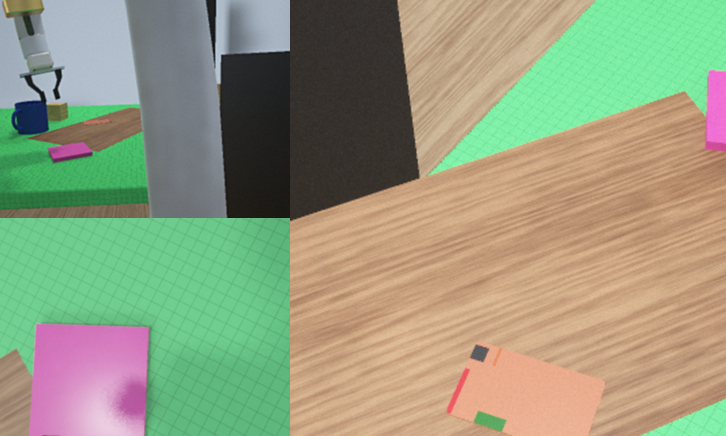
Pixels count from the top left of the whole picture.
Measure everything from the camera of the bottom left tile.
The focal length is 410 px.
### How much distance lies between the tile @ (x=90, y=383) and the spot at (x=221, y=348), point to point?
around 0.092 m

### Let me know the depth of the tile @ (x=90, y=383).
around 0.275 m

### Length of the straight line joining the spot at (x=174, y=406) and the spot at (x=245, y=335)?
around 0.068 m

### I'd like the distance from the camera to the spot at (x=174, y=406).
around 0.278 m

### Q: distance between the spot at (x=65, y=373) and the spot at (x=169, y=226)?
around 0.126 m

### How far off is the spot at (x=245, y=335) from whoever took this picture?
around 0.279 m

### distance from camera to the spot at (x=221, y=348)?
around 0.279 m

